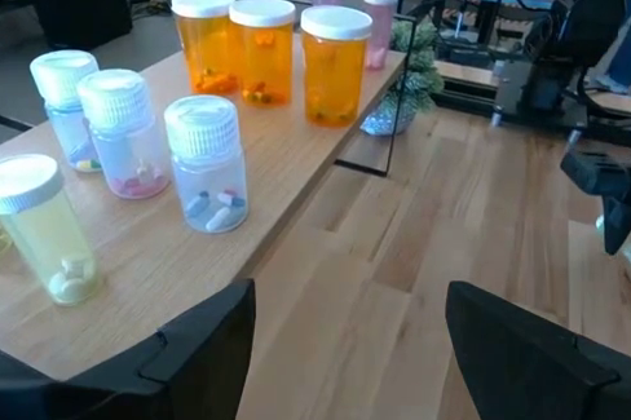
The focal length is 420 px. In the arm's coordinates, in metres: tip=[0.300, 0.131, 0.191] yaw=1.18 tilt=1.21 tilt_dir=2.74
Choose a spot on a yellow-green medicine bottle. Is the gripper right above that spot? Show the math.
Yellow-green medicine bottle: pixel (17, 185)
Spot straight below the gripper: below the picture
Error right in the picture ≈ -0.116 m
Error up in the picture ≈ 0.048 m
Picture right, in the arm's axes = (cos(yaw), sin(yaw)) = (cos(1.18), sin(1.18)) = (0.381, 0.925)
Picture up, in the arm's axes = (-sin(yaw), cos(yaw)) = (-0.925, 0.381)
Move = error right * picture right + error up * picture up = -0.116 * (0.381, 0.925) + 0.048 * (-0.925, 0.381) = (-0.089, -0.089) m
New position = tip + move = (0.300, 0.131) + (-0.089, -0.089) = (0.211, 0.042) m
Distance to move = sqrt((-0.089)^2 + (-0.089)^2) = 0.126 m
Lined up (within 0.02 m)? 0.126 >= 0.02, so no
